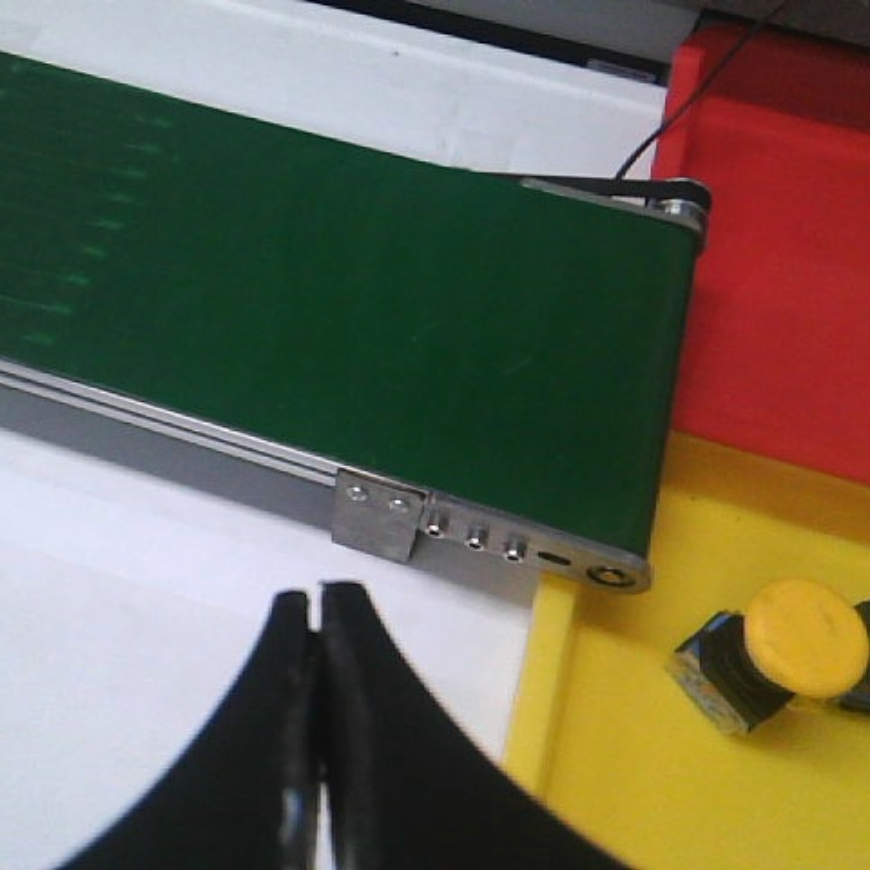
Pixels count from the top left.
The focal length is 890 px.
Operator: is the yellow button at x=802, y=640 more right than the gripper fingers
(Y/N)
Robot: Y.
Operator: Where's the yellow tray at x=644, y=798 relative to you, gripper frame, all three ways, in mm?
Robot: Right: 119 mm, then down: 180 mm, then forward: 166 mm.
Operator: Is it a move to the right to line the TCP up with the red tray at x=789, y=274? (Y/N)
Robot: Y.
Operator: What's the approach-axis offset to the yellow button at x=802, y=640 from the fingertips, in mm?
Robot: 147 mm.
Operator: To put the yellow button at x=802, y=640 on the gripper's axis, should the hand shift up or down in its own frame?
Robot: Down.
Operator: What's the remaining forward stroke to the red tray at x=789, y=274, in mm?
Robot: 349 mm.
